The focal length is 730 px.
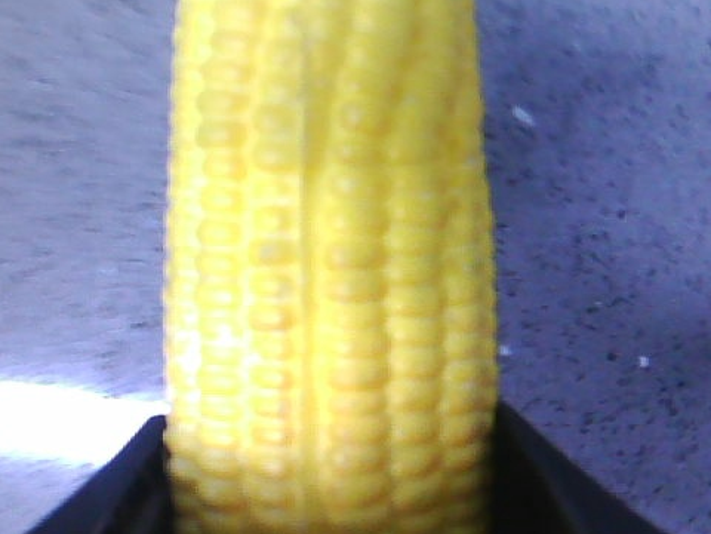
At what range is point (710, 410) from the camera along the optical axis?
0.226 metres

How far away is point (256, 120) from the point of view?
0.289 feet

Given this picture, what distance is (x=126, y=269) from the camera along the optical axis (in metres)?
0.229

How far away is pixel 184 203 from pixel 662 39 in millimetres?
189

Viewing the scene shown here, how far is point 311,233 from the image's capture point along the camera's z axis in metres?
0.088

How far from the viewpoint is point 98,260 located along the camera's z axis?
0.230 meters

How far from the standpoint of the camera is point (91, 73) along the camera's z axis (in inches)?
9.06

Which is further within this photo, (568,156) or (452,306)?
(568,156)

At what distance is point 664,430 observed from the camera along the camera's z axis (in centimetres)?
22.6

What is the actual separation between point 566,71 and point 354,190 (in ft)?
0.527

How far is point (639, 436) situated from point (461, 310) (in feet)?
0.512

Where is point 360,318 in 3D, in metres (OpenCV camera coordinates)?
(0.001, 0.006, 0.088)

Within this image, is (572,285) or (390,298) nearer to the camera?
(390,298)

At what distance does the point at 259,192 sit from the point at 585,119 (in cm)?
16.7

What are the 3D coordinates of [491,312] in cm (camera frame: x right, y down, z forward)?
(1.8, 0.6, 10.0)

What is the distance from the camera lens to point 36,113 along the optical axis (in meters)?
0.230

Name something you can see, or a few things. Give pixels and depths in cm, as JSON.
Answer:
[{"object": "cob", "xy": [334, 298], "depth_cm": 8.8}]
